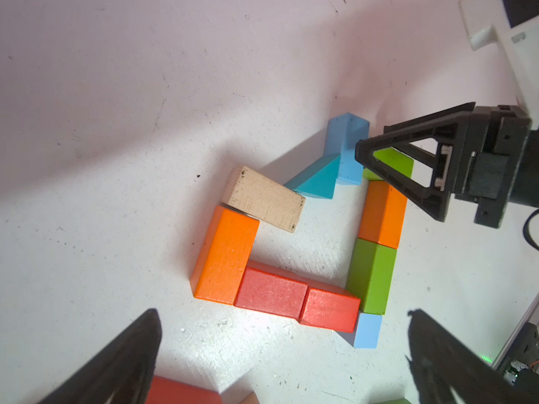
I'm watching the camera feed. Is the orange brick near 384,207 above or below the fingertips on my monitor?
above

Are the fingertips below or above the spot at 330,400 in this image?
above

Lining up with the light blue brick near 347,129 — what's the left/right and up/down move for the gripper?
59 mm to the right, then 27 mm up

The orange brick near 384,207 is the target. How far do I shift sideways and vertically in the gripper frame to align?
102 mm to the right, then 43 mm down

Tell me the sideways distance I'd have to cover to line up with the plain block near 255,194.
18 mm to the left

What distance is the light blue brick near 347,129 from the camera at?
222 mm

